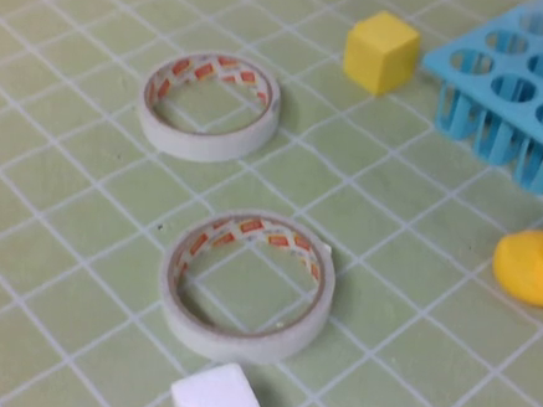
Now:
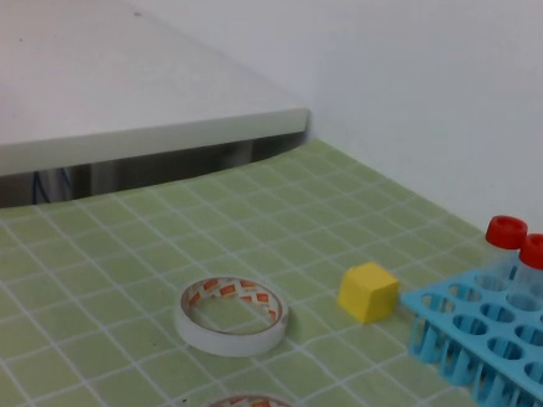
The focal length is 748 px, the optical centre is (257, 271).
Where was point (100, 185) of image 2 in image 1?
out of view
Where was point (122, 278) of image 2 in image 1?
[72, 69]
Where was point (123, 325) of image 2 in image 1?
[79, 134]
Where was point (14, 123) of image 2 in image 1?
out of view
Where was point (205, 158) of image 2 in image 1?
out of view
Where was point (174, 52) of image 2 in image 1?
out of view
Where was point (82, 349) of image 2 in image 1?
[31, 171]
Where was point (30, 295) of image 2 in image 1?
out of view
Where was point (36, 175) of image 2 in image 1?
out of view
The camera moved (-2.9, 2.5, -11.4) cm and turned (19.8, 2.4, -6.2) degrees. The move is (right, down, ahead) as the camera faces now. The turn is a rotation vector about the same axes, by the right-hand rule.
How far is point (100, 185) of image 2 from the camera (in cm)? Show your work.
In image 1: out of view, so can't triangulate
Depth by eye ≈ 87.9 cm
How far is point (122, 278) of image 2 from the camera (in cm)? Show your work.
In image 1: (72, 69)
Lens distortion: small
Without the rotation = (72, 69) rotated by (-19.8, -2.4, 6.2) degrees = (54, 311)
Parallax in x = 54 - 122 = -68 px
Pixels from centre = 54 - 257 = -203 px
Depth = (focal length * move right - pixels from centre * move ahead) / parallax = (748 * (-2.9) - (-203) * (-11.4)) / (-68) = (-2169.2 - 2314.2) / (-68) = -4483.4 / (-68) = 65.9 cm
